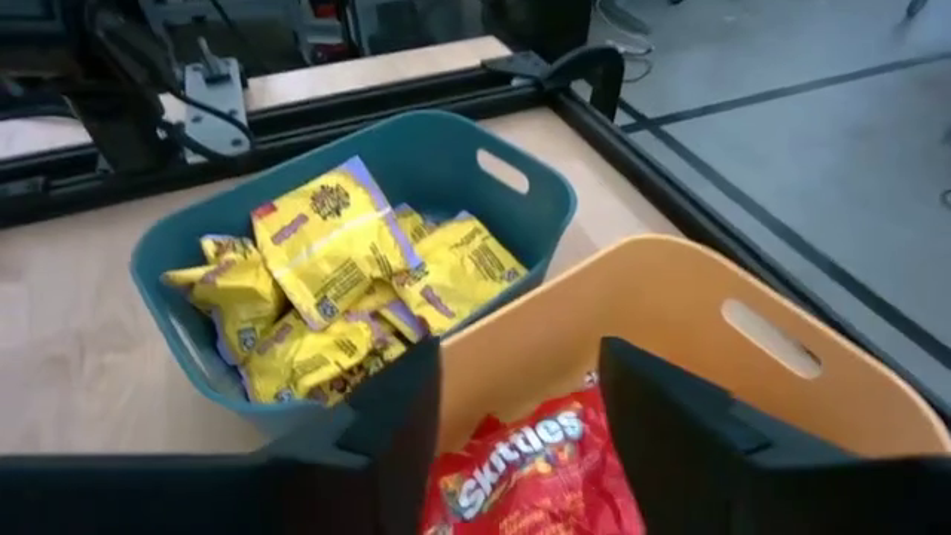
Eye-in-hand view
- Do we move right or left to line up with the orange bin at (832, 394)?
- Right
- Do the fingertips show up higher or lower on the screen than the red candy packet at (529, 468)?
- Higher
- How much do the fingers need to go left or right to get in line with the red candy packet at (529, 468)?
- 0.9 centimeters to the right
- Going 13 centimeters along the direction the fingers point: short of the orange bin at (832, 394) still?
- No
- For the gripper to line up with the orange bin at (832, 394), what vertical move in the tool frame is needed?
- 6.2 centimeters down
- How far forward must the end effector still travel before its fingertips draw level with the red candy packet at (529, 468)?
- Roughly 5.0 centimeters
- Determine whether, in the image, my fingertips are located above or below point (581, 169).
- Below
